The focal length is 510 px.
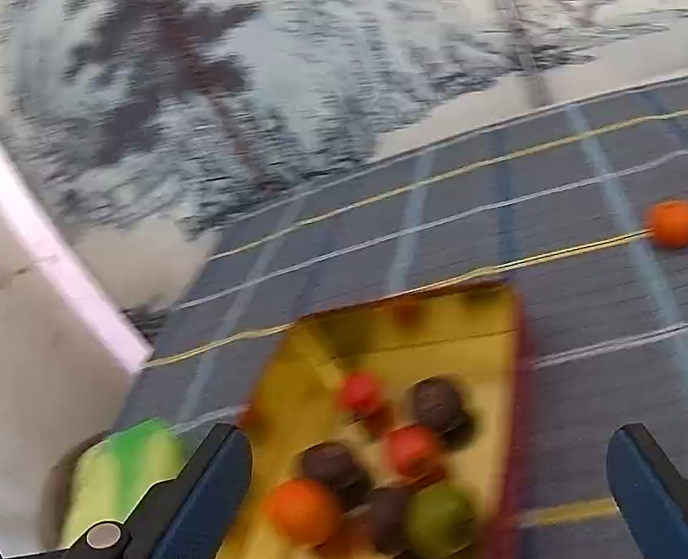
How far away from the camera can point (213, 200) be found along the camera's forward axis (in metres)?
0.924

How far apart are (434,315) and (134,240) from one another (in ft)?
2.696

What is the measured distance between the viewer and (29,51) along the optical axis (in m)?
0.756

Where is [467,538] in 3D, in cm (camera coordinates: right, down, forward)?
(5.6, 12.5, 21.4)

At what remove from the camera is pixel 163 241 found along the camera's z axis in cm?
98.4

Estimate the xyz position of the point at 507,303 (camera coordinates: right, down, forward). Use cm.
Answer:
(10.5, 1.6, 31.5)

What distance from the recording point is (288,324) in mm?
492

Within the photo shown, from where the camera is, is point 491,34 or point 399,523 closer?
point 399,523

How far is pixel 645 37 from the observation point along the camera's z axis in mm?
645

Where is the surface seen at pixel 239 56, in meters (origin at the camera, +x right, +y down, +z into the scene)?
(-0.182, -0.363, 0.768)

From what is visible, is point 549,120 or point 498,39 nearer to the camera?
point 549,120

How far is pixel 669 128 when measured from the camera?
1.472ft

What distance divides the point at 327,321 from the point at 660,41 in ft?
2.355

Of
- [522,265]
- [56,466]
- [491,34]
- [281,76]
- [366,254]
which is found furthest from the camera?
[56,466]

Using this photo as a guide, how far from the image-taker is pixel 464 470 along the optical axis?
269mm

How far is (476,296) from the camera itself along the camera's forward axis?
322 millimetres

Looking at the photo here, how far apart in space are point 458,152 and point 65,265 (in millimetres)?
899

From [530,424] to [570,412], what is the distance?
0.024 m

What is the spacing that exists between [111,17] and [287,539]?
845 millimetres

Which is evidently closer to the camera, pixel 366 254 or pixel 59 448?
pixel 366 254

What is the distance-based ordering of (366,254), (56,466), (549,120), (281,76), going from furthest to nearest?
(56,466)
(281,76)
(549,120)
(366,254)

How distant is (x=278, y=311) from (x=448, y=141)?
352 millimetres

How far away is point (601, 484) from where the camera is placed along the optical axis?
0.218 metres
